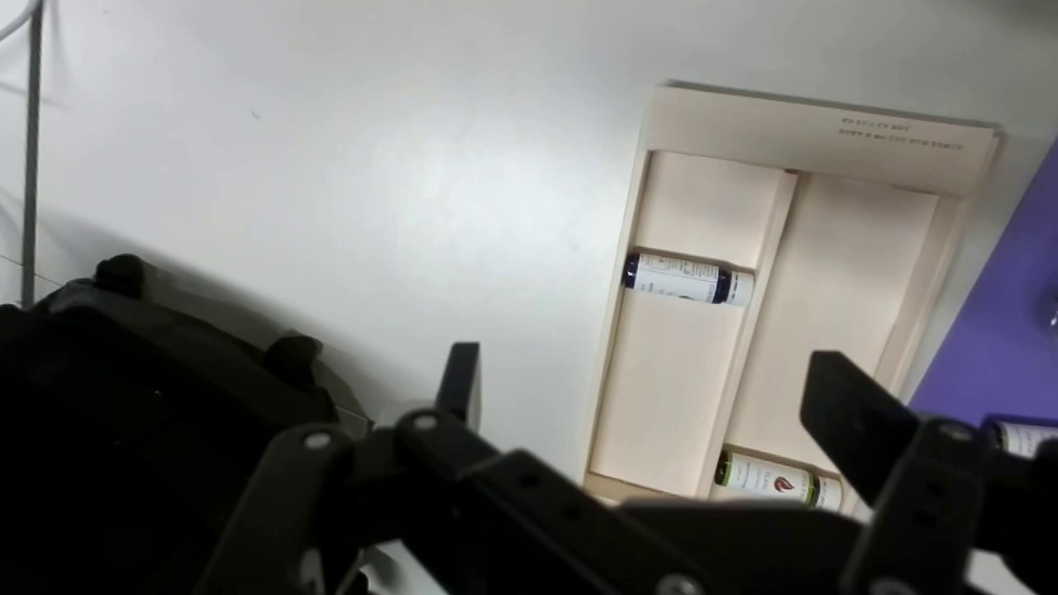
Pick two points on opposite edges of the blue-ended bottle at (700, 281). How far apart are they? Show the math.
Physical size ≈ 8.1 cm
Endpoints: (624, 268), (752, 291)
Size in the image = √((752 - 624)² + (291 - 268)²) = 130 px
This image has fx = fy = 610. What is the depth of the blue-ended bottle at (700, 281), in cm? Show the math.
Depth = focal length · physical size / size in the image = 610 · 8.1 / 130 = 38.0 cm
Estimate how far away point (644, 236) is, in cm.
40.0
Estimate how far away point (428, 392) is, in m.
0.479
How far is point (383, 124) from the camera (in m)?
0.421
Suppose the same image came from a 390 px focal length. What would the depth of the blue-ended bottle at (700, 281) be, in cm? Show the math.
Depth = focal length · physical size / size in the image = 390 · 8.1 / 130 = 24.3 cm
